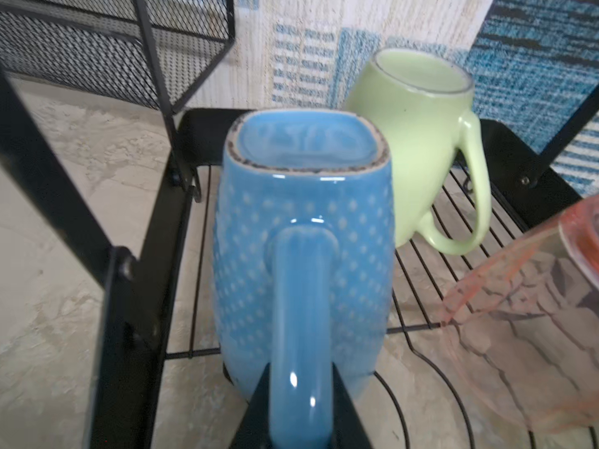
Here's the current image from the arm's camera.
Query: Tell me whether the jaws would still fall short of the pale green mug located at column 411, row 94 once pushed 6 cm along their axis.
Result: yep
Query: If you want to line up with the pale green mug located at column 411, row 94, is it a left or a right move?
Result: right
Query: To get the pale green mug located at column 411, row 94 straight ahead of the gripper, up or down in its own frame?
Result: up
